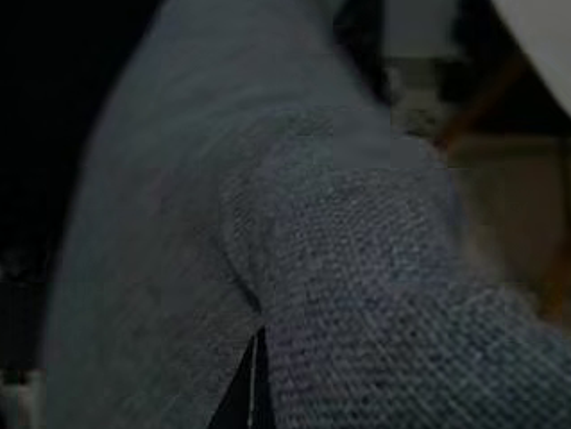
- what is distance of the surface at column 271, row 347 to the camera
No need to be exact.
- 7 centimetres.
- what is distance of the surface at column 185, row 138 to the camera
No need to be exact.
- 16 centimetres.
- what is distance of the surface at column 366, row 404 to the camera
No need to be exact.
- 6 centimetres.
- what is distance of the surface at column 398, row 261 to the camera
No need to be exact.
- 7 centimetres.
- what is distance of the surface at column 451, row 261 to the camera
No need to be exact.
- 7 centimetres.
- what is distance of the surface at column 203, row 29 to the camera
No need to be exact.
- 21 centimetres.
